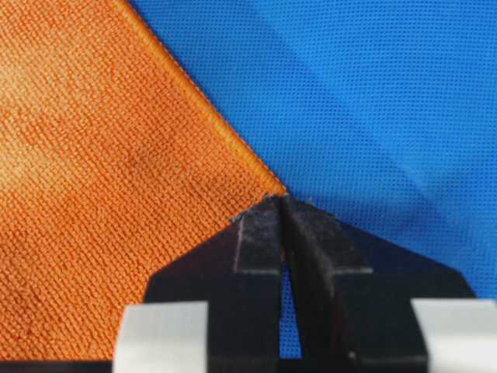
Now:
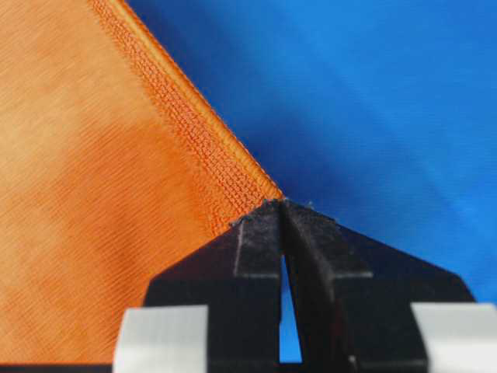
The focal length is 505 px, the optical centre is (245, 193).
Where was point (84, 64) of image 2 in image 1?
out of view
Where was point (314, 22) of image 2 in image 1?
out of view
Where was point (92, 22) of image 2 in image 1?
out of view
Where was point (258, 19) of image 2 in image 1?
out of view
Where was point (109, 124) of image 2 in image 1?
out of view
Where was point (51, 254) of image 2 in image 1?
out of view
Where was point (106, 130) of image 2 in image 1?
out of view
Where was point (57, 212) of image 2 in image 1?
out of view
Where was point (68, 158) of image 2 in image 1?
out of view
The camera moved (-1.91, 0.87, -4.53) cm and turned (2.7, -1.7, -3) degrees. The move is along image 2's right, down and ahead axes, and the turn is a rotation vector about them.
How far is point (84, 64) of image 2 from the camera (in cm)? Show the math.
Match in image 1: out of view, so can't triangulate
Depth: about 21.5 cm
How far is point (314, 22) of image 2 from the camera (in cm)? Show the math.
Match in image 1: out of view, so can't triangulate
Depth: about 22.2 cm
